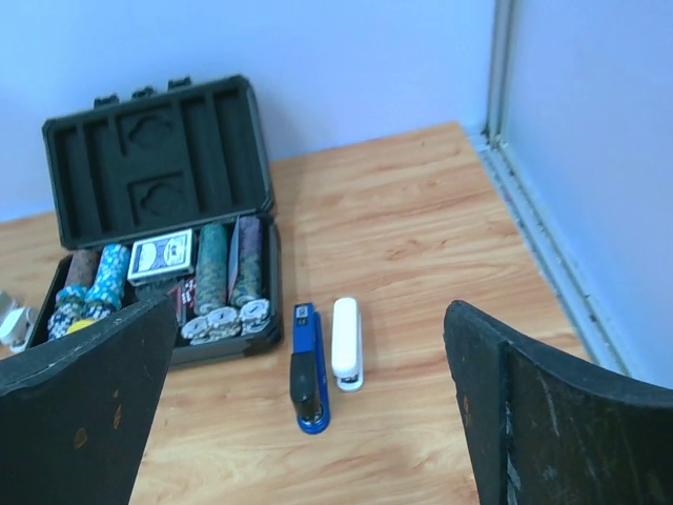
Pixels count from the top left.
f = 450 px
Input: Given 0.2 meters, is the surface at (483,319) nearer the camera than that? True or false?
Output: true
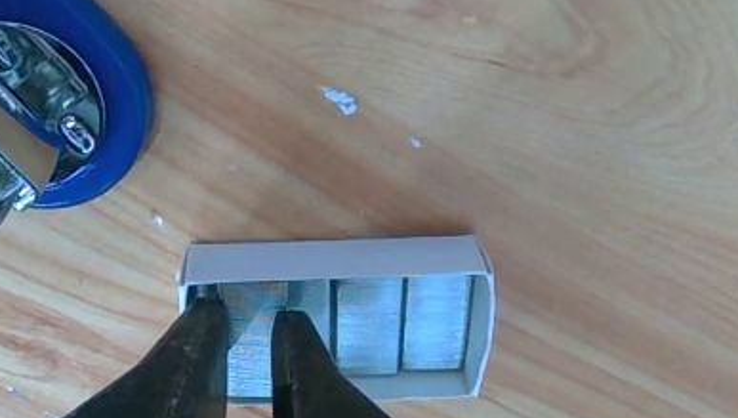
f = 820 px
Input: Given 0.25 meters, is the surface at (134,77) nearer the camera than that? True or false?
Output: true
